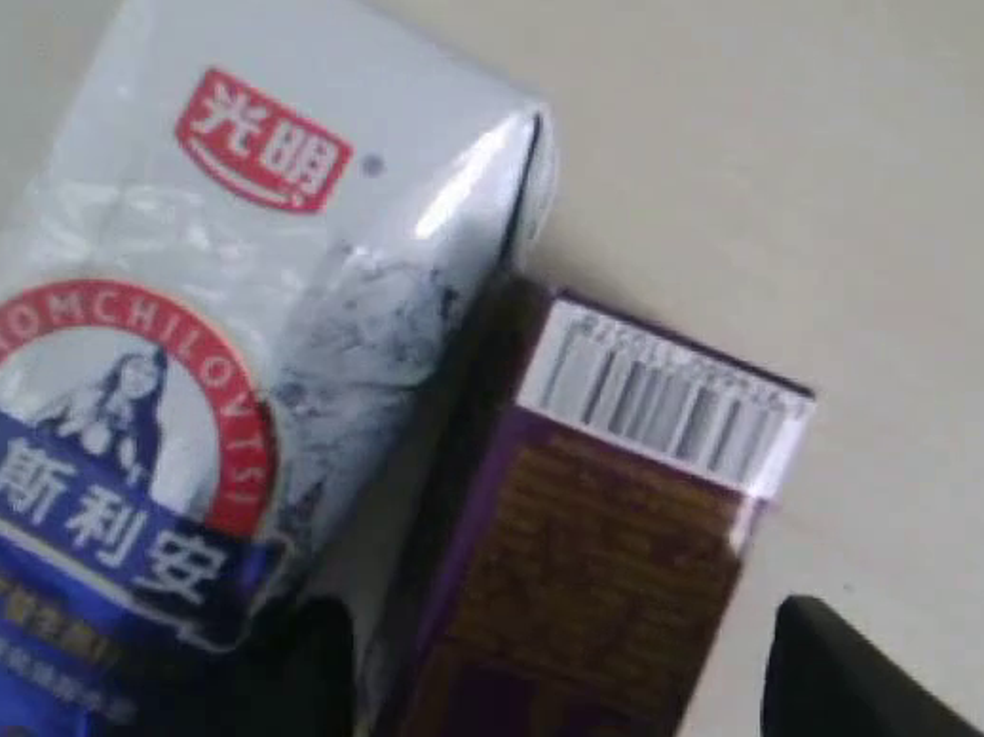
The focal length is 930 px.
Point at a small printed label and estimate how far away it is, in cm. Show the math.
Location: (639, 390)
Edge pixels: (538, 349), (793, 452)
Apparent span = sqrt((793 - 538)^2 + (452 - 349)^2) = 275 px
True span ≈ 2.7 cm
Distance = focal length * true span / apparent span = 930 * 2.7 / 275 = 9.1 cm
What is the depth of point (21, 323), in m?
0.099
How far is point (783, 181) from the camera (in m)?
0.144
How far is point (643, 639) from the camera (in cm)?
9.5
